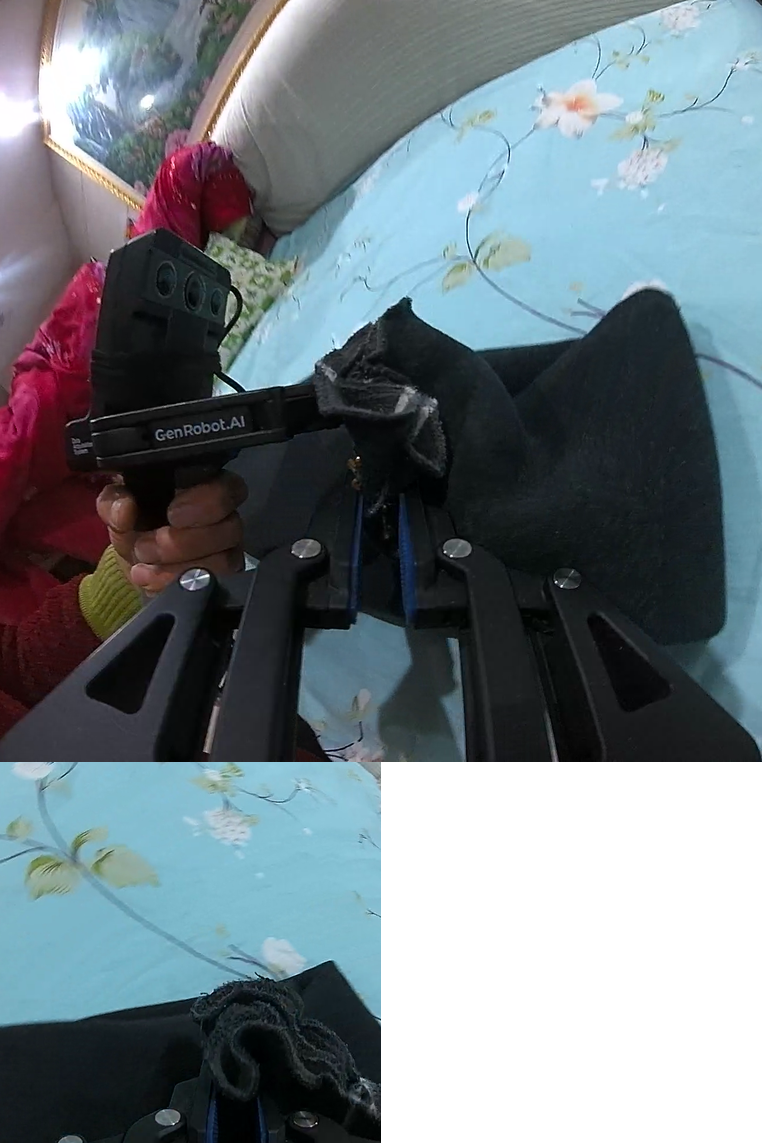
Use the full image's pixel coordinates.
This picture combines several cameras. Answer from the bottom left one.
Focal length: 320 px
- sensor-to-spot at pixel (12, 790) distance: 7 inches
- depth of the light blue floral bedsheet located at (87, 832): 8 inches
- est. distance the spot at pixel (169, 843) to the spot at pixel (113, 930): 4 inches
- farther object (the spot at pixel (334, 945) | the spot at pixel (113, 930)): The spot at pixel (334, 945)
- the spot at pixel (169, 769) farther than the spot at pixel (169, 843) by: 2 inches
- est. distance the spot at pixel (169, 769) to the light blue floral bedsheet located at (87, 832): 6 inches
